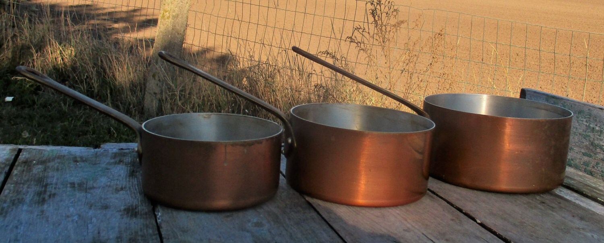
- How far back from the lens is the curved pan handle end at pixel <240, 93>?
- 103.7 cm.
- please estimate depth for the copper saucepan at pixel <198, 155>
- 98.2 cm.
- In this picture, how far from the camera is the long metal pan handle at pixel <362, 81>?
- 116.1 cm.
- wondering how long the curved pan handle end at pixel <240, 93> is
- 21.1 cm.
